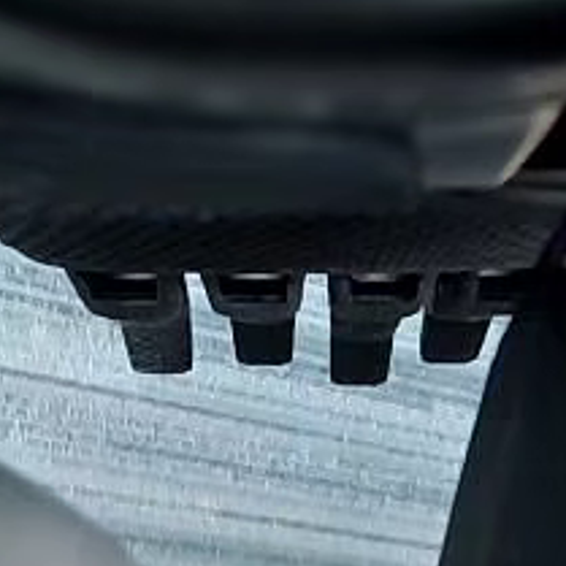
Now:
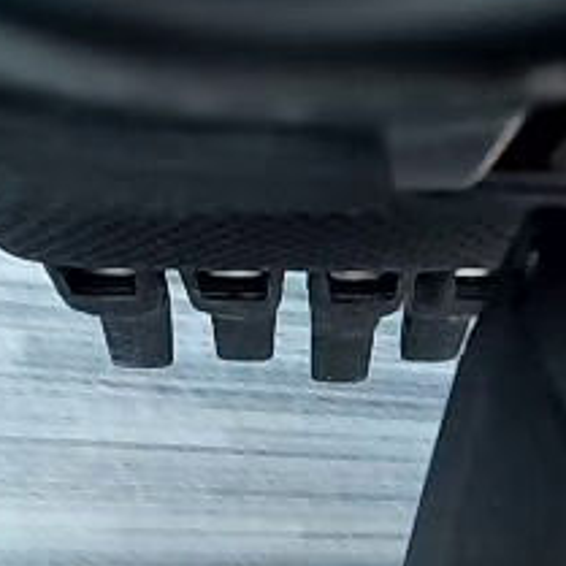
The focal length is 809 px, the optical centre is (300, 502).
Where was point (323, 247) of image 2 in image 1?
on the gripper
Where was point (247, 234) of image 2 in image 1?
on the gripper
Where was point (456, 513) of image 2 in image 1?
on the gripper
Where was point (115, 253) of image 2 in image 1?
on the gripper
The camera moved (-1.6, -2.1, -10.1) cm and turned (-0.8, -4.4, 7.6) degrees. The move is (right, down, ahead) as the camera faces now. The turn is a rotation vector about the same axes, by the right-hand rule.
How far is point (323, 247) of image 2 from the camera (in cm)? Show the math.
Same point in image 1: it moves with the camera, so can't triangulate
Depth: about 7.9 cm
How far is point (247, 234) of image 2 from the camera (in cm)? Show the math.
Same point in image 1: it moves with the camera, so can't triangulate
Depth: about 8.0 cm
